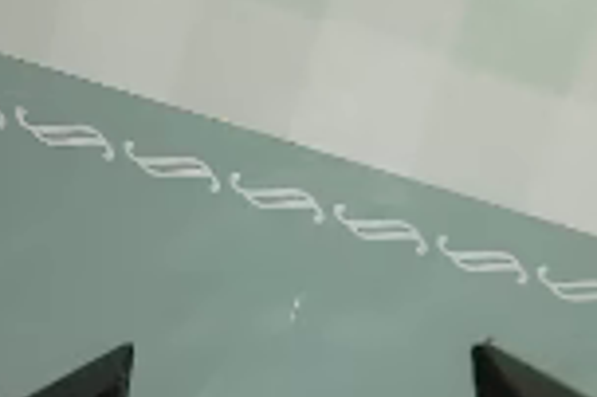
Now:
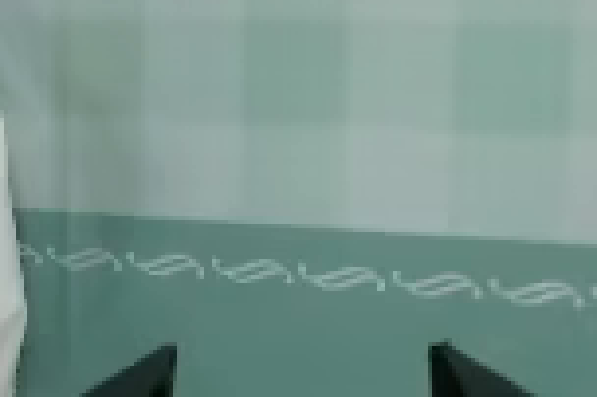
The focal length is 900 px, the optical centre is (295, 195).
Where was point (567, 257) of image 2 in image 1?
[529, 231]
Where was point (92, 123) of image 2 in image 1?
out of view
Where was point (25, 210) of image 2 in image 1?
out of view
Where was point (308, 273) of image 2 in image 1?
[240, 184]
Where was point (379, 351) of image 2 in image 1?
[298, 288]
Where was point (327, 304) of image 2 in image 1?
[253, 224]
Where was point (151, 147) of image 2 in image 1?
out of view
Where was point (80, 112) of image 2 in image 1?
out of view
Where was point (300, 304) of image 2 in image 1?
[220, 217]
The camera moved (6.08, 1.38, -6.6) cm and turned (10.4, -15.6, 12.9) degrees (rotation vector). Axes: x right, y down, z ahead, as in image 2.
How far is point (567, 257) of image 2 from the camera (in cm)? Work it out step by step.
Same point in image 1: (529, 231)
Lens distortion: small
Without the rotation = (529, 231) rotated by (-10.4, 15.6, -12.9) degrees = (847, 320)
Disparity in x = 847 - 567 = 280 px
Pixels from centre = 847 - 295 = 552 px
Depth = (focal length * move right - pixels from centre * move ahead) / disparity = (900 * 6.08 - 552 * (-6.6)) / 280 = (5472 - (-3643.2)) / 280 = 9115.2 / 280 = 32.6 cm
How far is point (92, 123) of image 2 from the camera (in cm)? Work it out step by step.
Same point in image 1: out of view, so can't triangulate
Depth ≈ 36.7 cm
